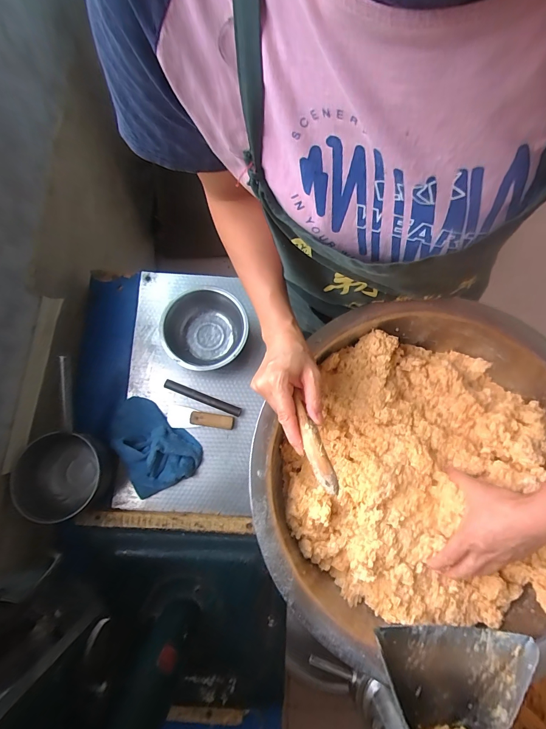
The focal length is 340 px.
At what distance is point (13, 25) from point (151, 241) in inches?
25.23

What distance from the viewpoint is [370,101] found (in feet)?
0.610

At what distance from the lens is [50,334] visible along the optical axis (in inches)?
27.91

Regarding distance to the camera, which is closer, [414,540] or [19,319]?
[414,540]

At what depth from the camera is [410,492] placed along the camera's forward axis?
437mm

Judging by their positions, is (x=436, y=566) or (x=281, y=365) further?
(x=436, y=566)

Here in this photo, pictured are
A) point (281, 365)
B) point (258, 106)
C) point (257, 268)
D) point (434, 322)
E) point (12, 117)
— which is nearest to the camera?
point (258, 106)

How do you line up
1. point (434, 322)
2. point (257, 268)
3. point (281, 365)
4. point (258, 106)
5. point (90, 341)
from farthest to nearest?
point (90, 341) > point (434, 322) > point (257, 268) > point (281, 365) > point (258, 106)

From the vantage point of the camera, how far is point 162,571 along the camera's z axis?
0.666 metres

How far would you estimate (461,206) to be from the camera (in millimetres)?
225

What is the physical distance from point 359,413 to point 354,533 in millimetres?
156

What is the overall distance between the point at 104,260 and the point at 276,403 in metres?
0.839

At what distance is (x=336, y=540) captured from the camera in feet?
1.505

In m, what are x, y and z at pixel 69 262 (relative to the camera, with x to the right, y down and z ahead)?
(-0.483, -0.241, 0.811)

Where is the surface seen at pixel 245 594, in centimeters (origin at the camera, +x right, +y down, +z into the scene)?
(-5.4, 44.7, 66.8)

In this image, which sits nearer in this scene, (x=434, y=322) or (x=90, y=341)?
(x=434, y=322)

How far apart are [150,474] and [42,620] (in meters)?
0.309

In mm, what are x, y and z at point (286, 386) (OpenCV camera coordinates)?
(14, 24, 374)

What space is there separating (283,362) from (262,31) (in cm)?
26.9

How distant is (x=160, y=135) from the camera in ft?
0.982

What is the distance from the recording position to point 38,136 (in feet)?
2.229

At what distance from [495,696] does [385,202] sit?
0.503 metres

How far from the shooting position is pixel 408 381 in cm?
51.1
